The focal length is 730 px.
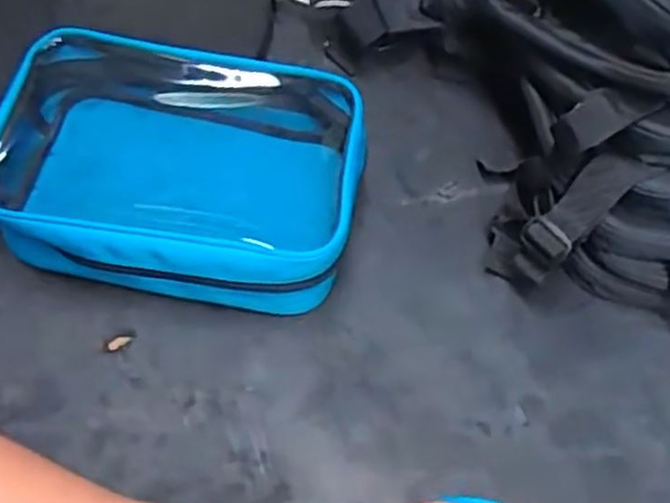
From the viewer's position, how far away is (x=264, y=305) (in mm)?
497

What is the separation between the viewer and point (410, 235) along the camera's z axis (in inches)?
22.01

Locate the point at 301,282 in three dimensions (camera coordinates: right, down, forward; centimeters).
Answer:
(-2.2, 2.0, 47.8)

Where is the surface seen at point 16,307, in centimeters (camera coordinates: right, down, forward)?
(-22.3, 3.9, 50.9)

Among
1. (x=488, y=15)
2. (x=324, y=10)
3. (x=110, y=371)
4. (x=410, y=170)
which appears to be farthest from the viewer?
(x=324, y=10)

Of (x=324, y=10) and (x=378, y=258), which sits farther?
(x=324, y=10)

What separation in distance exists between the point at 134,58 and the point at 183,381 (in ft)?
0.801

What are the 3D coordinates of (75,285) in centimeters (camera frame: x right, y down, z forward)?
(-18.5, 2.5, 51.9)

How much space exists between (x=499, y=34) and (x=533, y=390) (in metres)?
0.260

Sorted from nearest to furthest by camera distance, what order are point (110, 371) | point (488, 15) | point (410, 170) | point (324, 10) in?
point (110, 371) → point (488, 15) → point (410, 170) → point (324, 10)

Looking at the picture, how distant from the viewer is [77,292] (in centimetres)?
51.6

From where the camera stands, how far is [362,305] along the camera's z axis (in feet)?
1.694

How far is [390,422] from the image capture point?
1.538 feet

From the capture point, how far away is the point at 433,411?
0.474 metres

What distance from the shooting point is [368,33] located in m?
0.616

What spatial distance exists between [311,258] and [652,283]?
23.2cm

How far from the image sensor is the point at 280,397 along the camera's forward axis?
0.476 metres

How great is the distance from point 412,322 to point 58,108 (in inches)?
12.53

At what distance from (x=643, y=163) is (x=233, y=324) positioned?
0.952 ft

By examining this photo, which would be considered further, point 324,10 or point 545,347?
point 324,10

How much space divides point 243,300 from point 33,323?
14.9 cm

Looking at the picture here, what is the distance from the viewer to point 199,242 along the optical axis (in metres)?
0.455
